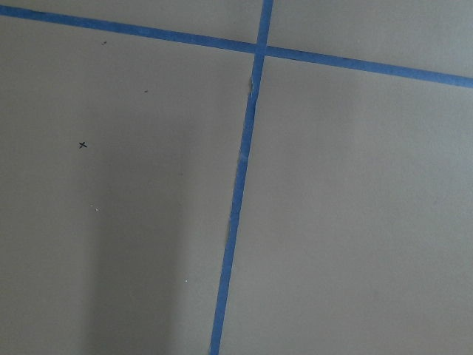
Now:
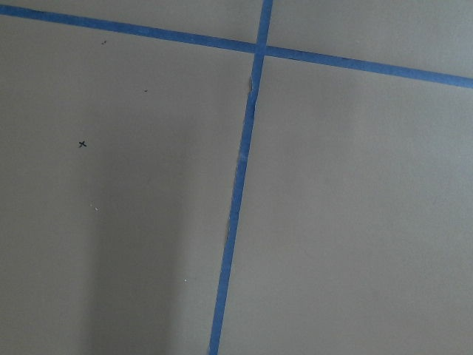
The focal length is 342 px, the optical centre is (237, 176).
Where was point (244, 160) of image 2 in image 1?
[244, 160]
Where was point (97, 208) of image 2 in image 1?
[97, 209]
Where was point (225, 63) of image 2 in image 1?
[225, 63]
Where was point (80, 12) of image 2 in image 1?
[80, 13]
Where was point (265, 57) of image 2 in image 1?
[266, 57]
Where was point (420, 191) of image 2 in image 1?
[420, 192]
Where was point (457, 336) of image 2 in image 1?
[457, 337]
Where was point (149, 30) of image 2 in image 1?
[149, 31]
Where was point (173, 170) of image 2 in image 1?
[173, 171]
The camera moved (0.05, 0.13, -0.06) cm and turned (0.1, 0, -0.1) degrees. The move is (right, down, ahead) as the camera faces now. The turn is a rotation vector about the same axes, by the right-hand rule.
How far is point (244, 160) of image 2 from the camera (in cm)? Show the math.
Match in image 1: (244, 160)
Lens distortion: small
With the camera's turn undone = (244, 160) rotated by (-0.1, 0, 0.1) degrees = (244, 161)
Shift in y = 161 - 160 = 1 px, too small to triangulate
Depth ≈ 35.6 cm
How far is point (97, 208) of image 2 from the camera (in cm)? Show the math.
Match in image 1: (97, 209)
Lens distortion: small
With the camera's turn undone = (97, 209) rotated by (-0.1, 0, 0.1) degrees = (97, 209)
Shift in y = 209 - 208 = 1 px, too small to triangulate
Depth ≈ 35.6 cm
